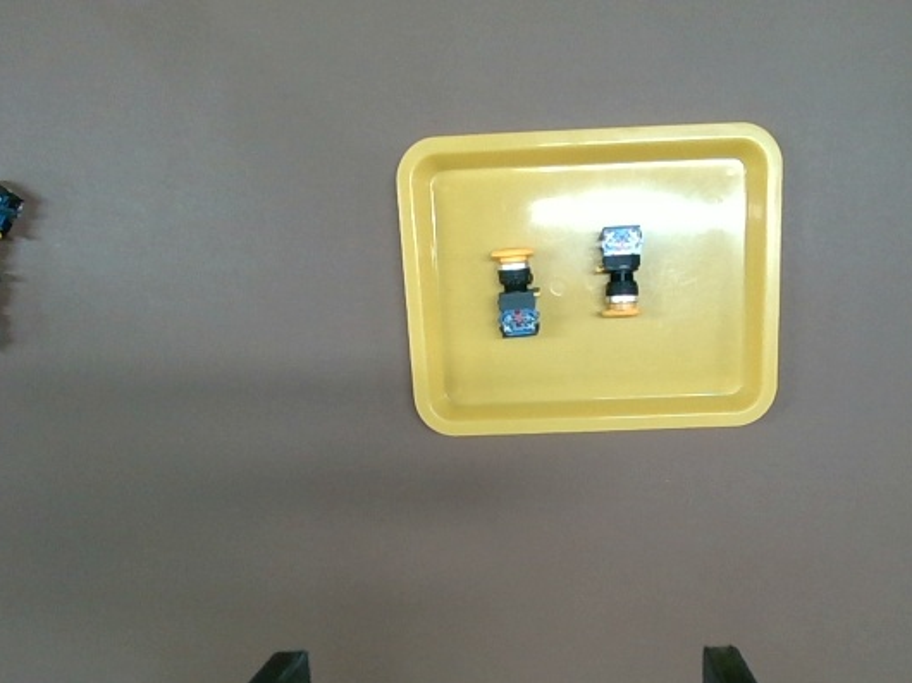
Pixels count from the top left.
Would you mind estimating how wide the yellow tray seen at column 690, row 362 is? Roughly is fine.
Approx. 33 centimeters
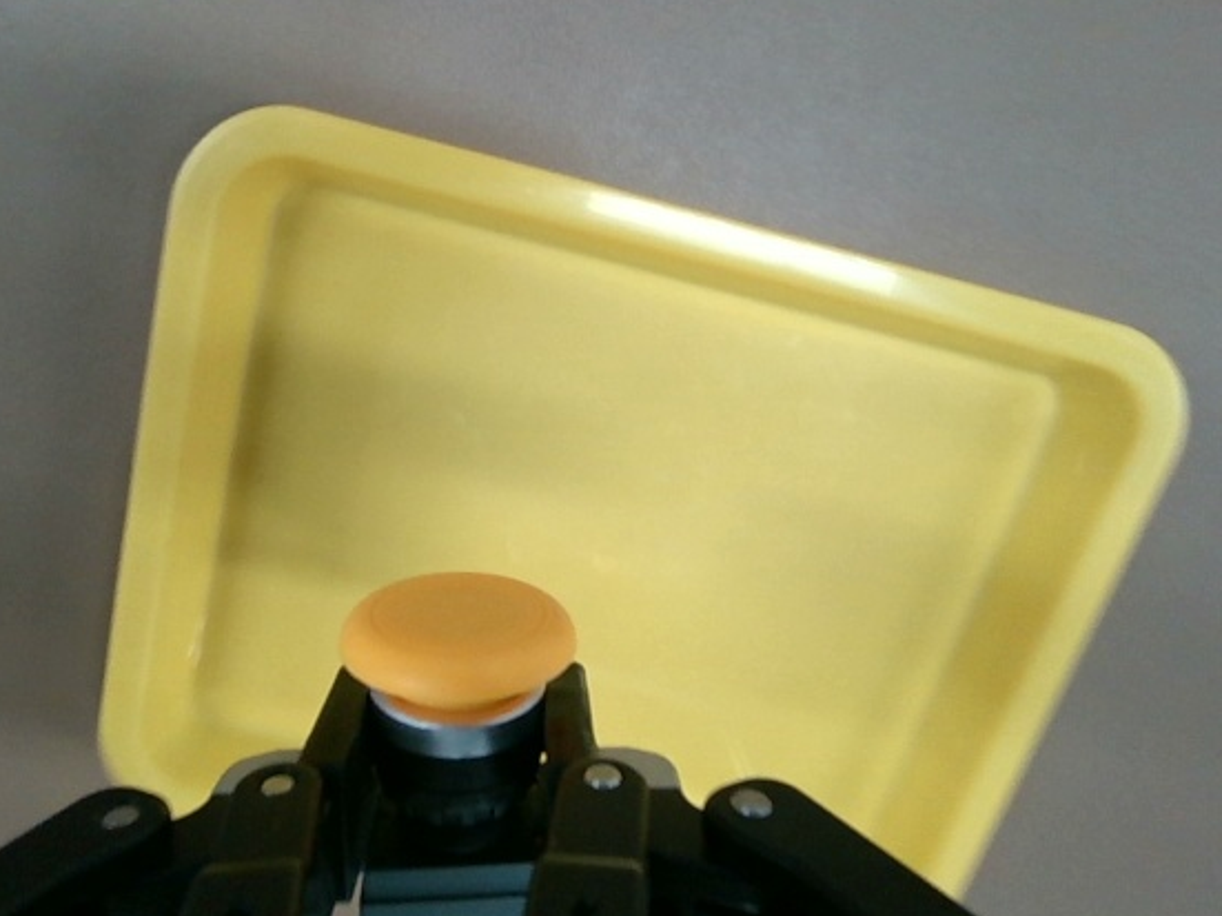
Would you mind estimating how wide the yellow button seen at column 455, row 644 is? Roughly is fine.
Approx. 4 centimeters
